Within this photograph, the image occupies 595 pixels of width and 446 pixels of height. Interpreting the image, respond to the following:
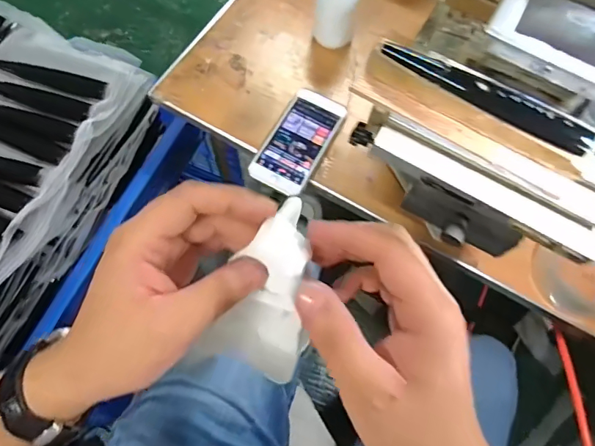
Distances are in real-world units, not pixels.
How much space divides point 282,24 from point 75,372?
59.2 centimetres

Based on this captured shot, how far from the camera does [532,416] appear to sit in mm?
1177

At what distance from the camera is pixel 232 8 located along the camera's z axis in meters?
0.69

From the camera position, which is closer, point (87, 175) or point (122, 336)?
point (122, 336)

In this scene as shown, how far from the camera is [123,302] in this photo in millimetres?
262

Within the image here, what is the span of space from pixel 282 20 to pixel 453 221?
0.46m

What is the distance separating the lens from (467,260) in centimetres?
58.9

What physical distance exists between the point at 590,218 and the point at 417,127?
15.4 centimetres

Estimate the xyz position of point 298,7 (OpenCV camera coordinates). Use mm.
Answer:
(1, -357, 708)

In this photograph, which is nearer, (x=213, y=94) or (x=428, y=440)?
(x=428, y=440)

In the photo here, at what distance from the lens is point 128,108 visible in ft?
2.10

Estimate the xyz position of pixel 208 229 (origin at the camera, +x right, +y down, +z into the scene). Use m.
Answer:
(-0.054, 0.002, 0.280)

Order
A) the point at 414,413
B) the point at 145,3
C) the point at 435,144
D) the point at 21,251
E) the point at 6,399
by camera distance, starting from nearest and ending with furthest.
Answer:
the point at 414,413 → the point at 6,399 → the point at 435,144 → the point at 21,251 → the point at 145,3

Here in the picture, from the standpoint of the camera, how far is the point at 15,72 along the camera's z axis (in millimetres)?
644

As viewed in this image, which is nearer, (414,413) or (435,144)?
(414,413)

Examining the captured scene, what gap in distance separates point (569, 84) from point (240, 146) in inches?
15.35

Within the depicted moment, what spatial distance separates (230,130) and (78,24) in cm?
135.1

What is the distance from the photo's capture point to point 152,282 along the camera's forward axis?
0.27 metres

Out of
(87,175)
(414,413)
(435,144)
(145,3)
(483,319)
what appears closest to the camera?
(414,413)

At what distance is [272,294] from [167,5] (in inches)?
60.18

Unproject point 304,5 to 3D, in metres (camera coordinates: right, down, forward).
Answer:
(0.012, -0.361, 0.708)

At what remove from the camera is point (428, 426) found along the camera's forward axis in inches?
9.67

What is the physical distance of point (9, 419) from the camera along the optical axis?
28.0 cm
